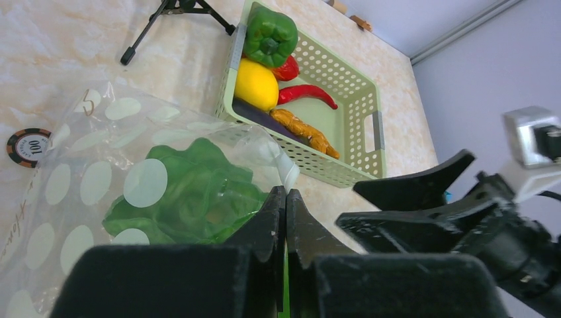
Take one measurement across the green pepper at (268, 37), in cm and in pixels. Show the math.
True size ≈ 6.7 cm
Endpoints: (247, 30), (295, 47)
Size in pixels = √((295 - 247)² + (47 - 30)²) = 51 px
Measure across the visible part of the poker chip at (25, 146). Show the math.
True size ≈ 3.7 cm
Endpoints: (20, 164), (32, 128)
Size in pixels = √((32 - 20)² + (164 - 128)²) = 38 px
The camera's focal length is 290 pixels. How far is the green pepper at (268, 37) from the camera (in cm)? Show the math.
Distance from the camera = focal length · true size / size in pixels = 290 · 6.7 / 51 = 38.1 cm
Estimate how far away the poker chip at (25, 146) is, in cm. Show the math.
Distance from the camera = focal length · true size / size in pixels = 290 · 3.7 / 38 = 28.2 cm
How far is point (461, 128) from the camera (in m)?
0.830
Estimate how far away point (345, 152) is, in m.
0.551
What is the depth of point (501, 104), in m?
0.757
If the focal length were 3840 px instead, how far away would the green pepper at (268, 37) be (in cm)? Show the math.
Distance from the camera = focal length · true size / size in pixels = 3840 · 6.7 / 51 = 504.5 cm
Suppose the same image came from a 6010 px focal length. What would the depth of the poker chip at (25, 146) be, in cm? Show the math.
Distance from the camera = focal length · true size / size in pixels = 6010 · 3.7 / 38 = 585.2 cm
